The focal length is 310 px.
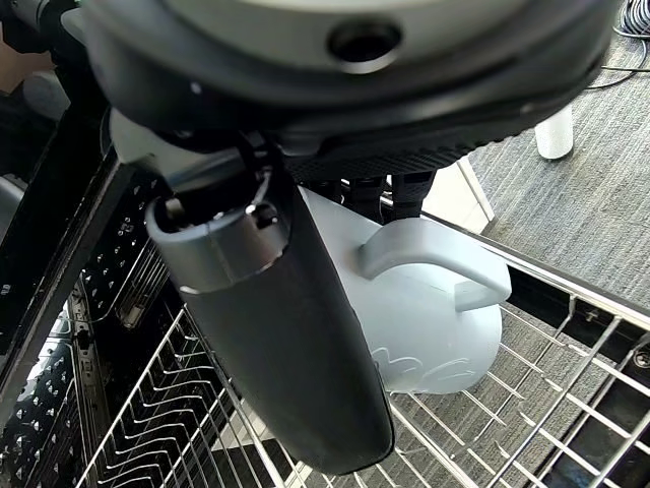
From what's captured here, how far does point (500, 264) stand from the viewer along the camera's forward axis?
116 mm

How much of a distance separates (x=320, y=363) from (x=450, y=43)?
0.201ft

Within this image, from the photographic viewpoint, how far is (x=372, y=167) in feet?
0.282

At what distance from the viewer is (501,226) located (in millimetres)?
632

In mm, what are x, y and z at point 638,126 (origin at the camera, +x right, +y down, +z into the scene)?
(563, -236, 538)

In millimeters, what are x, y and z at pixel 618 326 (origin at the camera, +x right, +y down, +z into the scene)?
(131, 31, 135)

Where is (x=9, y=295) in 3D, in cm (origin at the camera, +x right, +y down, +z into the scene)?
(-20.3, 2.5, 19.2)

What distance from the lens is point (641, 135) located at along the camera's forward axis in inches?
20.92

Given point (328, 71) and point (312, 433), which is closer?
point (328, 71)

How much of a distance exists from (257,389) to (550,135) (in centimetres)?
67.2

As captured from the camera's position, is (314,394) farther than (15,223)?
No

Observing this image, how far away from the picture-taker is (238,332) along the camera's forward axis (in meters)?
0.060

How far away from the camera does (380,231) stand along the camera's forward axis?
0.340ft

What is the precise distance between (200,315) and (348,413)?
4.4 centimetres

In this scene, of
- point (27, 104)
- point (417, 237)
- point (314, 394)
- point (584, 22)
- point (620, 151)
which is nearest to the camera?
point (584, 22)

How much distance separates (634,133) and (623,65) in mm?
156

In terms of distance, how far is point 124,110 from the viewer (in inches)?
1.91

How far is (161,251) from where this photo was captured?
0.055 metres

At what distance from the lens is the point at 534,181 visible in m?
0.616

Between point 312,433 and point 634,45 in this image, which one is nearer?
point 312,433

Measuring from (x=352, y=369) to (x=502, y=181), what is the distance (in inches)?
28.28

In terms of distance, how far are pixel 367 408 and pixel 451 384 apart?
77 millimetres

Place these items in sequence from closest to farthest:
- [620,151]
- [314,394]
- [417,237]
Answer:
[314,394] → [417,237] → [620,151]
